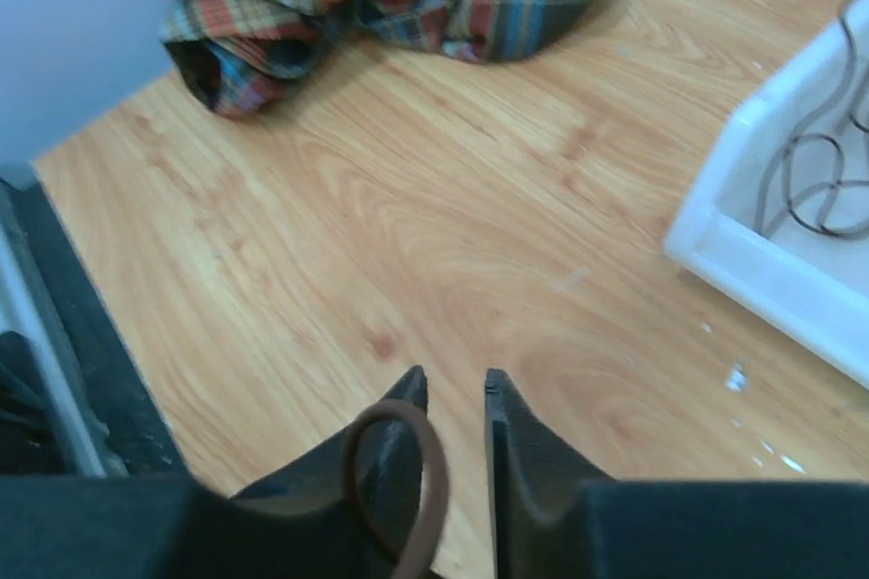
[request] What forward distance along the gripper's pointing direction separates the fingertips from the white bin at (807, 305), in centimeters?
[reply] 7.1 centimeters
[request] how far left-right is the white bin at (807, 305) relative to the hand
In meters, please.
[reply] Right: 0.137 meters
